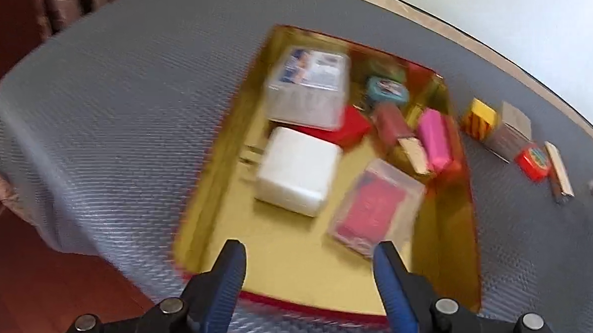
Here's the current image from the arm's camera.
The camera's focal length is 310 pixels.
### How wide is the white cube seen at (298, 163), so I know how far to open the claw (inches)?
roughly 1.9 in

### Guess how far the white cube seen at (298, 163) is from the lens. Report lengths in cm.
20.3 cm, roughly.

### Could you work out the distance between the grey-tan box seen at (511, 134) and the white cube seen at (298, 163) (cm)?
Roughly 23.5 cm.

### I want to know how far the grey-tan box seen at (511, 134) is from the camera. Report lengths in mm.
I'd estimate 271 mm.

